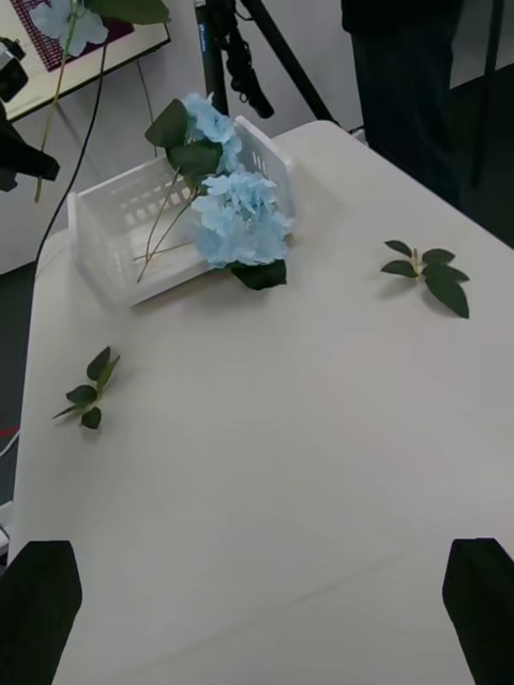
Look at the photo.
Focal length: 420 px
Find the depth of pixel (x=170, y=415). (in m) roughly 0.540 meters
Please estimate how far pixel (x=170, y=415) lies from pixel (x=276, y=363). (in m) roughly 0.152 meters
Using depth, how far is pixel (x=18, y=330) from pixel (x=304, y=522)? (in m) roughly 2.114 meters
